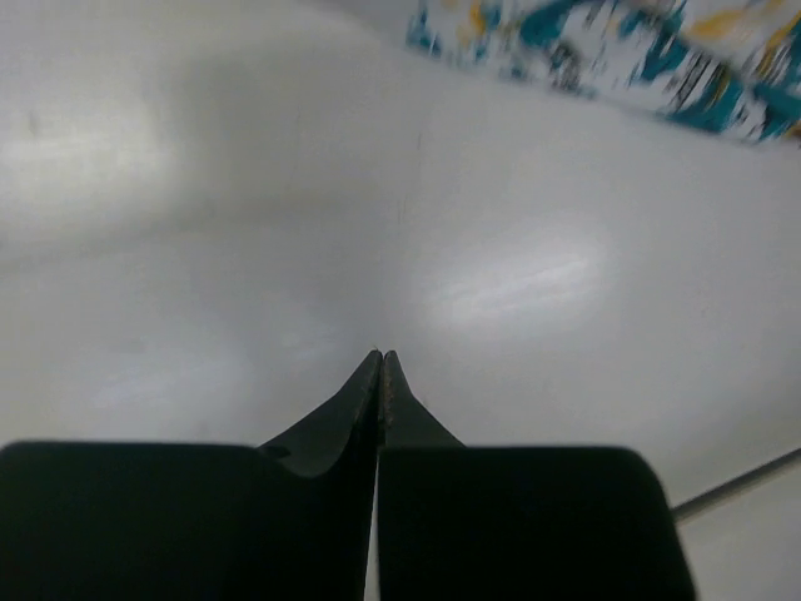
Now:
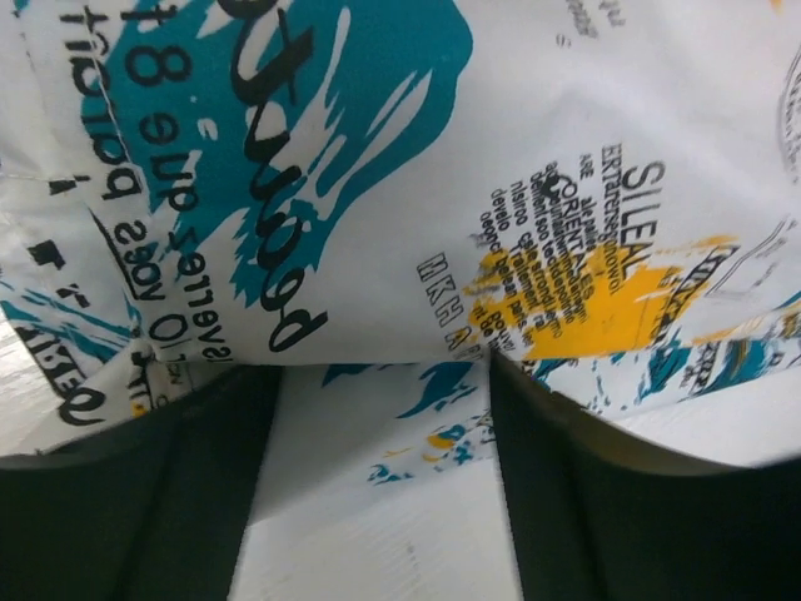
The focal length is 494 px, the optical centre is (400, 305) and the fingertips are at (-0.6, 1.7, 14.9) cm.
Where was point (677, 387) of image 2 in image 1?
[660, 91]
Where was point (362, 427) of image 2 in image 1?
out of view
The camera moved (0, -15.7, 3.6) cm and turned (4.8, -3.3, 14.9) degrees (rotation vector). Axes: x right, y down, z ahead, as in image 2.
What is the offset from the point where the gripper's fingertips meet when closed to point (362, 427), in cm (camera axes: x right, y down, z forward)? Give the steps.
In image 1: out of view, so can't triangulate
Depth ≈ 15.5 cm
Right of the camera = (x - centre x) * depth / focal length = (362 - 400) * 15.5 / 494 = -1.2 cm
Down from the camera = (y - centre y) * depth / focal length = (427 - 305) * 15.5 / 494 = 3.8 cm
Offset = (right, down, depth) - fingertips = (-1.2, 3.8, 15.5) - (-0.6, 1.7, 14.9) = (-0.6, 2.1, 0.6) cm
Would closing now pinch that exact spot? no
